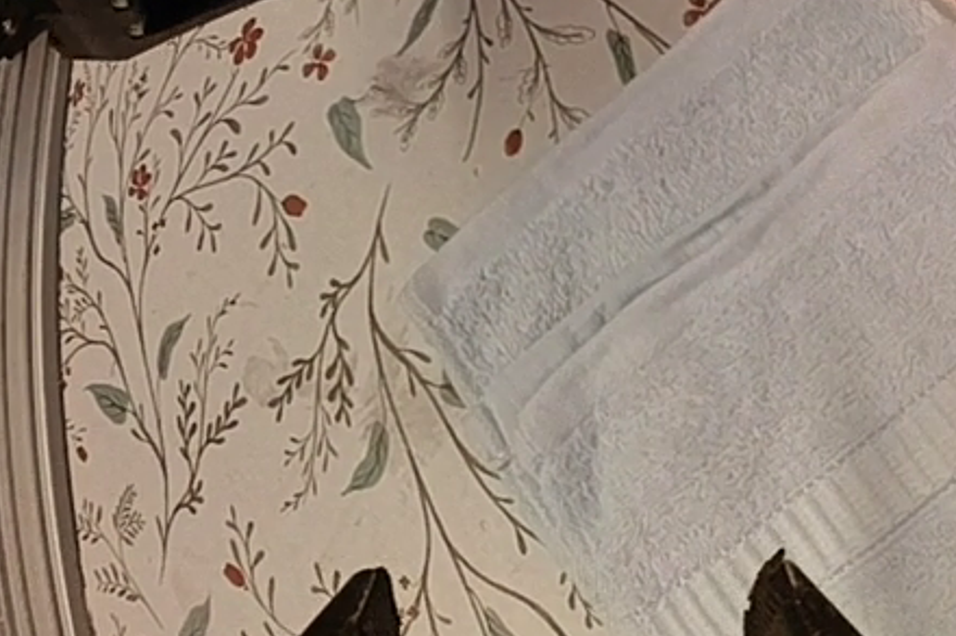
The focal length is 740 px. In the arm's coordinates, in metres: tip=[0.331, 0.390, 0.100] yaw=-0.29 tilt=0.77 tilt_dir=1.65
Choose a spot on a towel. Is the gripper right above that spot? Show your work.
Towel: at (828, 304)
Where the gripper would land: (688, 520)
Gap right in the image ≈ 0.037 m
Gap up in the image ≈ 0.052 m
Image right, in the arm's axes = (cos(yaw), sin(yaw)) = (cos(-0.29), sin(-0.29)) = (0.958, -0.286)
Image up, in the arm's axes = (-sin(yaw), cos(yaw)) = (0.286, 0.958)
Move = gap right × image right + gap up × image up = 0.037 × (0.958, -0.286) + 0.052 × (0.286, 0.958) = (0.050, 0.039) m
Target = tip + move = (0.331, 0.390) + (0.050, 0.039) = (0.381, 0.429) m
Distance to move = √(0.050² + 0.039²) = 0.063 m
Lined up (within 0.02 m)? 0.063 ≥ 0.02, so no
